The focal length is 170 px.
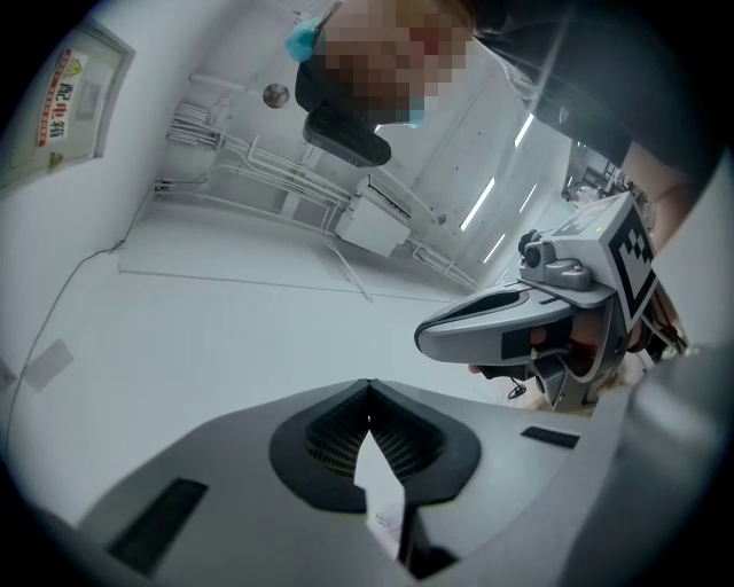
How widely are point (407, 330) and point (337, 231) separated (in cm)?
141.3

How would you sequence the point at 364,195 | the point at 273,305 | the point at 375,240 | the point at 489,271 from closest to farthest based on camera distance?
the point at 273,305
the point at 364,195
the point at 375,240
the point at 489,271

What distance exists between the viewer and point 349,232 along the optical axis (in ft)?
6.358

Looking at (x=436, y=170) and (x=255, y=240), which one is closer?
(x=255, y=240)

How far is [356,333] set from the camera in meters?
1.084

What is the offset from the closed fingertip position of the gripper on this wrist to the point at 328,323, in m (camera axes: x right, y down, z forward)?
(-0.235, 0.117, 0.905)

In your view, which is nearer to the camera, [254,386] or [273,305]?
[254,386]

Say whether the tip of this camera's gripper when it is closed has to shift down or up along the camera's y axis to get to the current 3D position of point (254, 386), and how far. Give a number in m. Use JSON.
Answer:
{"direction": "down", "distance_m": 0.277}

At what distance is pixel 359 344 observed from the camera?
1.011m

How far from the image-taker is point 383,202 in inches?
76.18

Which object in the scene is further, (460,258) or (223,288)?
(460,258)

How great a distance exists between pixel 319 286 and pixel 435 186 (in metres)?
3.149

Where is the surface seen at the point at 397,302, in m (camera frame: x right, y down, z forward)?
(0.333, 0.072, 1.853)

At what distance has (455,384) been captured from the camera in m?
1.160

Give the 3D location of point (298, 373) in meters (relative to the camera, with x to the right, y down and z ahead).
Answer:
(-0.284, 0.326, 0.665)

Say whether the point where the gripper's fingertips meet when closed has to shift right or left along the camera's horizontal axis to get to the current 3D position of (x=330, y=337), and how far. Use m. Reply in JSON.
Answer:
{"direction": "left", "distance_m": 0.206}

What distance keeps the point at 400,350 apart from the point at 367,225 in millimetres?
1498

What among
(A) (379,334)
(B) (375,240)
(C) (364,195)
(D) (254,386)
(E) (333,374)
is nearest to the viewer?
(D) (254,386)

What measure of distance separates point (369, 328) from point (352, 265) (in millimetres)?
1050

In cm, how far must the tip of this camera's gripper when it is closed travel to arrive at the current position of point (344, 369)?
77.0

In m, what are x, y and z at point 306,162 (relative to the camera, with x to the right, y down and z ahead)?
(-0.609, -1.363, 1.464)

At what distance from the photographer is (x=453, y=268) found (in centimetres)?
396.7

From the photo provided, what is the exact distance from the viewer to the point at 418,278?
11.359ft

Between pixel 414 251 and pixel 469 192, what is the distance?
255.6 centimetres

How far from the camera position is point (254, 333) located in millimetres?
693

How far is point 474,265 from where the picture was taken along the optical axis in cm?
572.2

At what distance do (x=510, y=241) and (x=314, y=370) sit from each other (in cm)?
818.4
